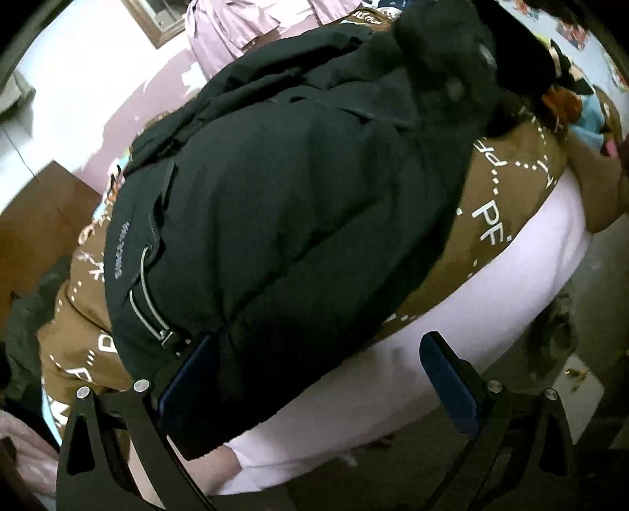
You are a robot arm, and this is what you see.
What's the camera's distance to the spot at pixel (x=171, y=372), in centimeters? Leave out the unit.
7.1
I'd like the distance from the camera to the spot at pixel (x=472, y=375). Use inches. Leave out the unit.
2.6
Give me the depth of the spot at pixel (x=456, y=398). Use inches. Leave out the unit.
2.6
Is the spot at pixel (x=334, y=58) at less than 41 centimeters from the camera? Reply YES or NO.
YES
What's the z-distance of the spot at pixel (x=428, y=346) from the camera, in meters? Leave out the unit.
0.099
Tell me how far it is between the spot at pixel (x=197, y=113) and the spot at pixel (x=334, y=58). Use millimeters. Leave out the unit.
177
